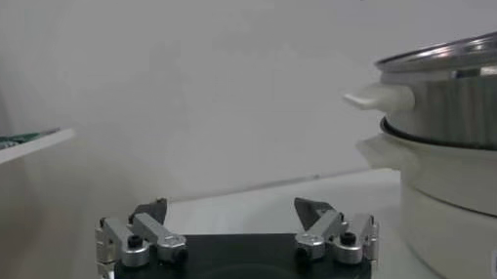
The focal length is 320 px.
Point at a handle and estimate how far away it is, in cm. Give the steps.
Pixel: (384, 98)
Edges: (347, 94), (414, 101)
Size in the image = sqrt((414 - 347)^2 + (101 - 94)^2) = 67 px
True size: about 6.5 cm
Depth = focal length * true size / size in the image = 320 * 6.5 / 67 = 31.0 cm
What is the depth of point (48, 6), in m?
0.680
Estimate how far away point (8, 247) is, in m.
0.809
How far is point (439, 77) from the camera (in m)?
0.255
